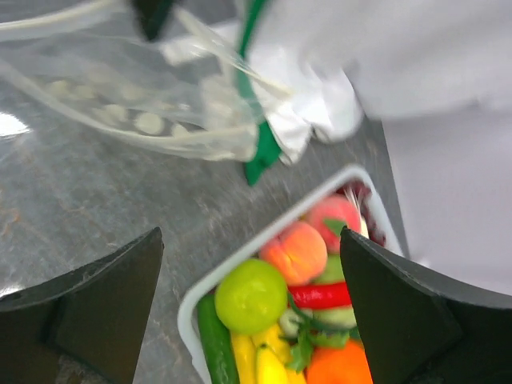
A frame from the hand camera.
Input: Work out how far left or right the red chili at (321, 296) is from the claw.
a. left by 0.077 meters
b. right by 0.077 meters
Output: b.
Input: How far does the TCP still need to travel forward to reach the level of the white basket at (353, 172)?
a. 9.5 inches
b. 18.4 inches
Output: a.
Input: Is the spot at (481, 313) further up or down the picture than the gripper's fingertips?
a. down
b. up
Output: a.
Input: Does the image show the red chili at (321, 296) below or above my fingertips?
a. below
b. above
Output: a.
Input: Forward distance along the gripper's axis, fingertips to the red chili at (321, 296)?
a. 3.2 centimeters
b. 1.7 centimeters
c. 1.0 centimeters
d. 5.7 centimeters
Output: d.
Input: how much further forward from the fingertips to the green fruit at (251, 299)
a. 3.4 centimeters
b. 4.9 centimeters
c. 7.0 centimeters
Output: a.
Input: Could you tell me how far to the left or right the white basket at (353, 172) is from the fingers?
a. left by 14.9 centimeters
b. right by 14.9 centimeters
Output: b.
